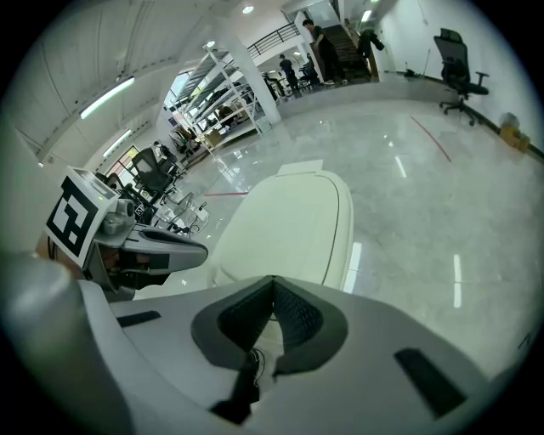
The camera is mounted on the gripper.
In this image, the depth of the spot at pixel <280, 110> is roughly 228.1 cm.
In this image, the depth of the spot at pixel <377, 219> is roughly 47.8 cm.
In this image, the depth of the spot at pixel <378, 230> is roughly 45.2 cm.
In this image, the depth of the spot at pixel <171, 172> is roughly 353.7 cm.
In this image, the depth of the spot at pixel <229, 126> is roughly 326.0 cm.
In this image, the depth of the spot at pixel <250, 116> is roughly 208.5 cm.
